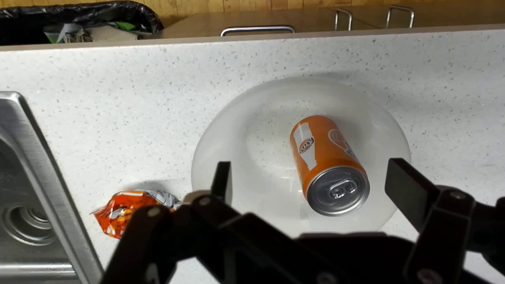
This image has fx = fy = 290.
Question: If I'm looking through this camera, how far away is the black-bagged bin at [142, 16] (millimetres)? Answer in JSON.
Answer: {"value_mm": 644}

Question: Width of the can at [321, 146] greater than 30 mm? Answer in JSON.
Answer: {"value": true}

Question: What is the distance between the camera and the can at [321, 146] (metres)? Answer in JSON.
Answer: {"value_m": 0.262}

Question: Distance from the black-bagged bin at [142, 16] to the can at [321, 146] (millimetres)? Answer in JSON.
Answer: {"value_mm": 568}

